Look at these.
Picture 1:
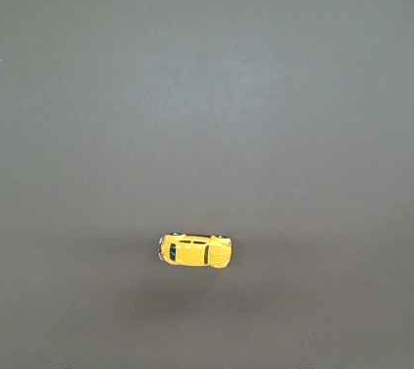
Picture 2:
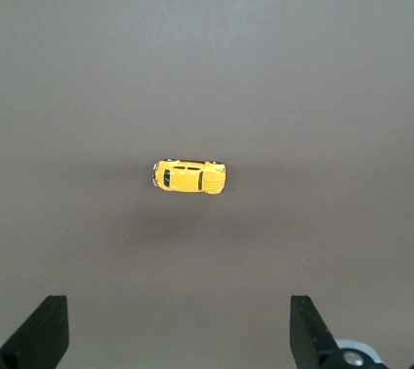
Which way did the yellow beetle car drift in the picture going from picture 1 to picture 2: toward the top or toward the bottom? toward the top
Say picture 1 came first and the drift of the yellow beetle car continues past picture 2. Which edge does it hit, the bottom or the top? the top
